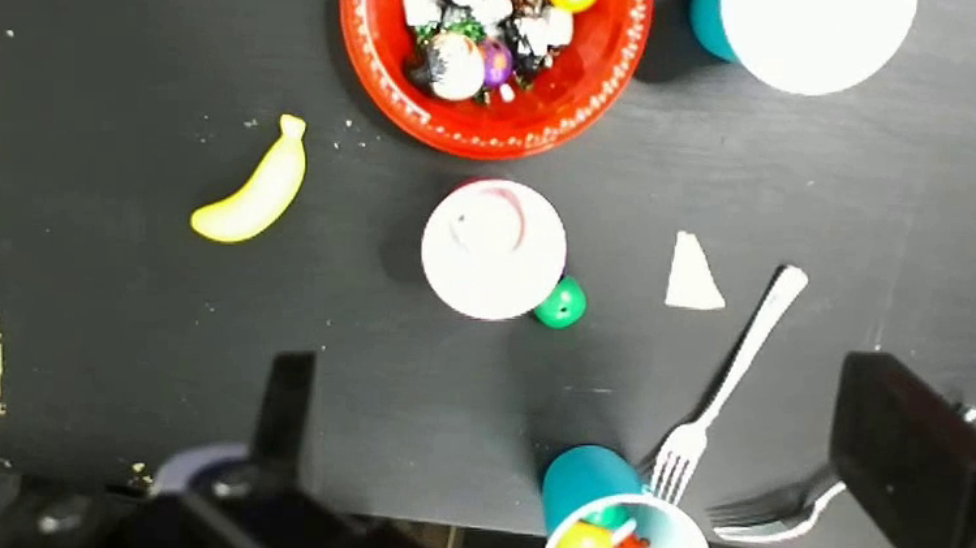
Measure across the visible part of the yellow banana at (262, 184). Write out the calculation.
Actual size ≈ 8.3 cm
Opposite edges: (212, 240), (301, 143)
Apparent size = √((301 - 212)² + (240 - 143)²) = 132 px
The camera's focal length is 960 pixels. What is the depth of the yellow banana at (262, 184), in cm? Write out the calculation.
Depth = focal length × actual size / apparent size = 960 × 8.3 / 132 = 60.4 cm
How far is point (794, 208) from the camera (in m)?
0.622
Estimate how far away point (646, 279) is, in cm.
63.1
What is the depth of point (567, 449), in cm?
65.7
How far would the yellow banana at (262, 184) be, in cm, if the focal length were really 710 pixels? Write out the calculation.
Depth = focal length × actual size / apparent size = 710 × 8.3 / 132 = 44.6 cm
